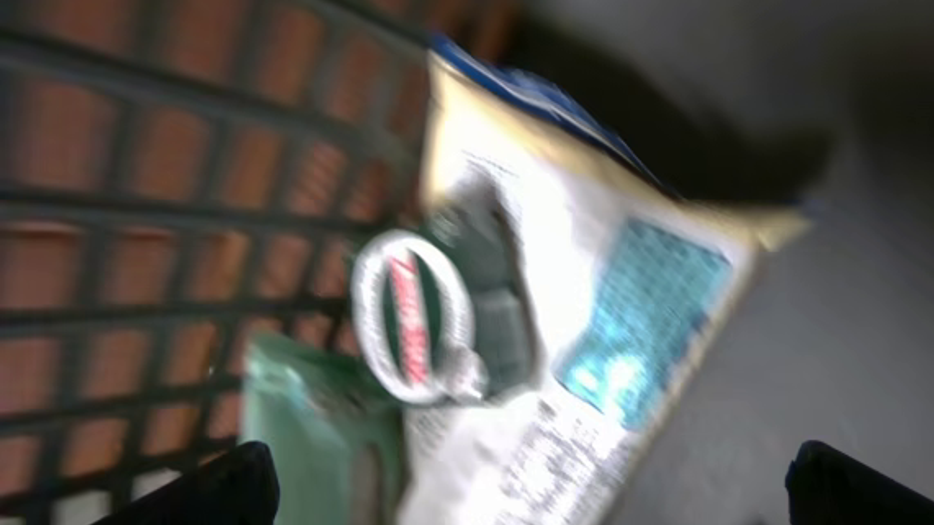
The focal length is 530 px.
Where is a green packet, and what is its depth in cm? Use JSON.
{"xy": [319, 440], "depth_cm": 19.2}
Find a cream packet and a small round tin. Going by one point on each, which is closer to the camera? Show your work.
Cream packet: at (630, 319), depth ≈ 15.7 cm
Small round tin: at (413, 314), depth ≈ 18.2 cm
Depths: 15.7 < 18.2
Closer to the camera: cream packet
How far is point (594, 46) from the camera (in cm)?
19.9
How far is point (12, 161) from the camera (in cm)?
11.9
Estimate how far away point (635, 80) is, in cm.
19.2
